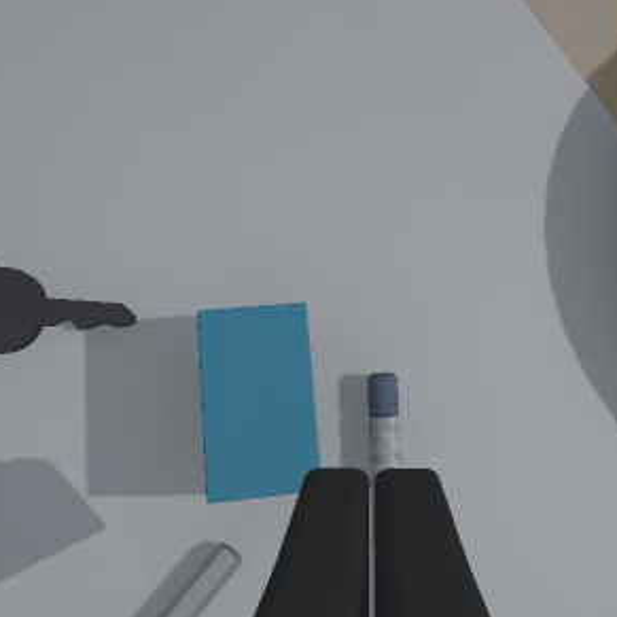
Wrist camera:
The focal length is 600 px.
| the block at pixel 257,401 depth estimate | 0.127 m |
| depth reading for pixel 575,541 | 0.143 m |
| distance from camera to the key at pixel 18,310 | 0.151 m |
| pixel 249,238 z-depth | 0.160 m |
| 3D distance between the block at pixel 257,401 and the key at pixel 18,310 | 0.065 m |
